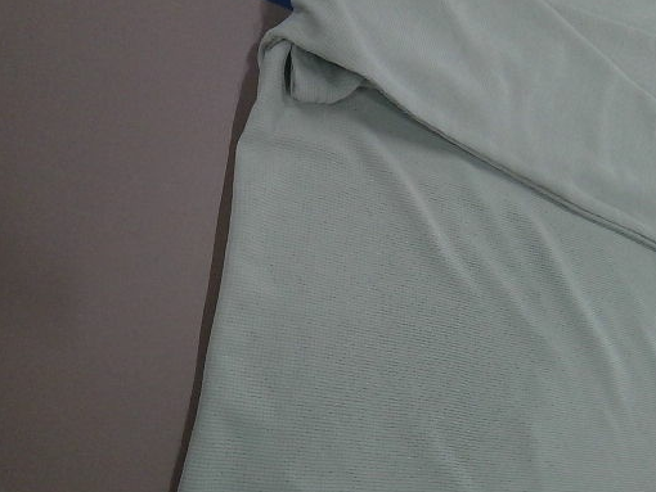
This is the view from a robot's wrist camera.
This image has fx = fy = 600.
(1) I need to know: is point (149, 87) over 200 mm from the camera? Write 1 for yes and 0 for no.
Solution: 1
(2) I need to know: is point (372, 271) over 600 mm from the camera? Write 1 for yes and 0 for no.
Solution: 0
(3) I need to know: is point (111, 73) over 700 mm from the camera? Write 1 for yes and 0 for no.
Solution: 0
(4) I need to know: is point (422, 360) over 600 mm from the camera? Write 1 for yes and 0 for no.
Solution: 0
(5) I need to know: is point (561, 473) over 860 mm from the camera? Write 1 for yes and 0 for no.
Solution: 0
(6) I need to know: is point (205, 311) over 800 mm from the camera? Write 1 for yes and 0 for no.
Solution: 0
